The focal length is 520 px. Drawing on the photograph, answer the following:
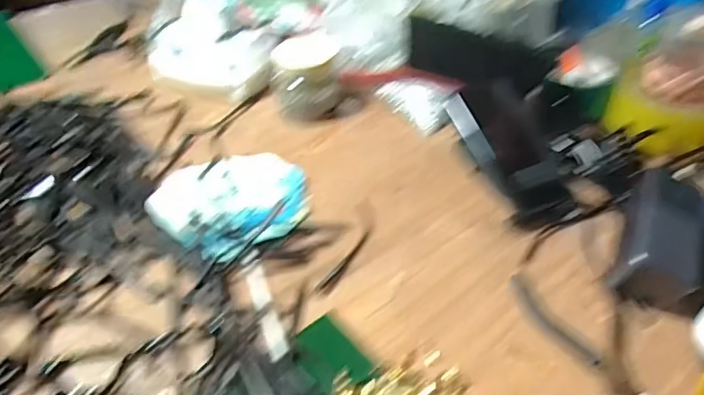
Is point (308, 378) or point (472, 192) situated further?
point (472, 192)

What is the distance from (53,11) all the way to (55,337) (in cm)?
77.2

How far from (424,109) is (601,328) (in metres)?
0.353

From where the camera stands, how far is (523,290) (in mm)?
476

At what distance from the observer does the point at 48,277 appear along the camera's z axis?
18.81 inches

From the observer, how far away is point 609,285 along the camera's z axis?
459 mm

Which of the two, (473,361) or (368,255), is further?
(368,255)

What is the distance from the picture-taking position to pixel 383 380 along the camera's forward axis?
16.03 inches

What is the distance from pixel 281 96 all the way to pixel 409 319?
34.3cm

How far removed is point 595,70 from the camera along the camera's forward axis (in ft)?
2.311

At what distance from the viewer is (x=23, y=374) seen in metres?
0.413

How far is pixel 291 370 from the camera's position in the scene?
40.9 centimetres

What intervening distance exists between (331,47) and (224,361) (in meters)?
0.421

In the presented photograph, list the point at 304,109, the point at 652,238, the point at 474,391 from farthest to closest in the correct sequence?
the point at 304,109
the point at 652,238
the point at 474,391

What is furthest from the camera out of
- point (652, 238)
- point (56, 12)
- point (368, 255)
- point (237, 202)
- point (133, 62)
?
point (56, 12)

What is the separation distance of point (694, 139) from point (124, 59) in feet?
2.568

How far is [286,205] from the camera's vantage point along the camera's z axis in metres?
0.553

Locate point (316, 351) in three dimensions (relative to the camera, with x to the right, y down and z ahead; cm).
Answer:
(-2.8, 12.5, 42.4)

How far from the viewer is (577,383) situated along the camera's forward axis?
0.408m

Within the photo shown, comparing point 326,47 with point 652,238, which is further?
point 326,47

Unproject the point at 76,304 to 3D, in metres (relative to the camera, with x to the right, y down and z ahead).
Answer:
(-0.247, 0.096, 0.470)

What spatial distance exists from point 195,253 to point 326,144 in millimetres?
229

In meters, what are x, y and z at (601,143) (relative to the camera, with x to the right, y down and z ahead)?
(0.286, -0.062, 0.601)
